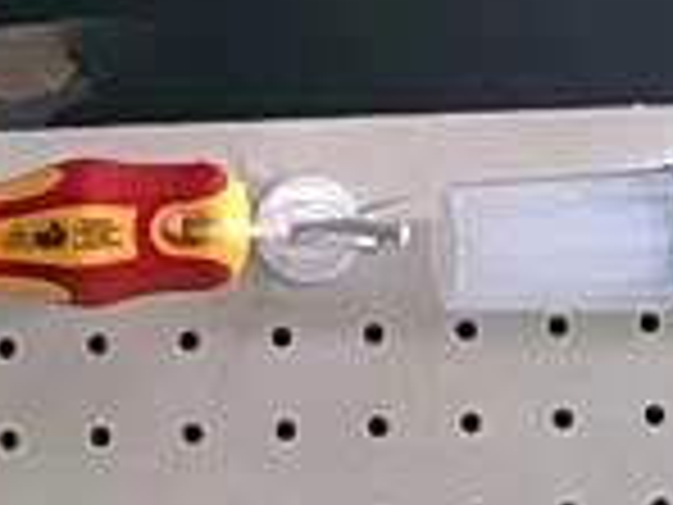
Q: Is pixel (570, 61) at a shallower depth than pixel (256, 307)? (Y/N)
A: N.
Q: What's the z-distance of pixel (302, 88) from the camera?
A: Looks like 12.9 in.
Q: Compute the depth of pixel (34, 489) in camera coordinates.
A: Close to 11.1 in.
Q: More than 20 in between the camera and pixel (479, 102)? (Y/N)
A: N.
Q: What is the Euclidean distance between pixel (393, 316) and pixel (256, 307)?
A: The distance is about 1.6 in.
